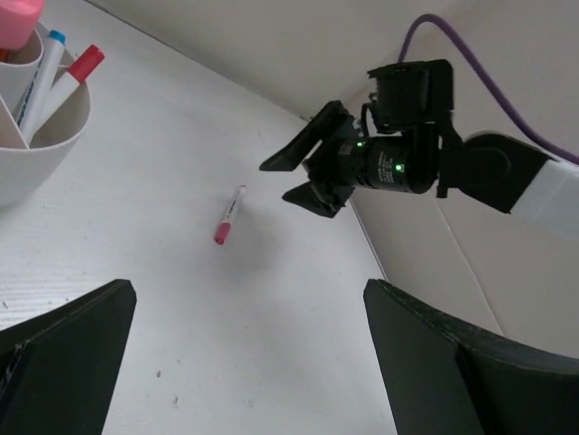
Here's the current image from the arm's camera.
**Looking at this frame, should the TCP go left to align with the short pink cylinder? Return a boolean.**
True

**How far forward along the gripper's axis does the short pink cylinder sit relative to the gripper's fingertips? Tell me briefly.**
6 inches ahead.

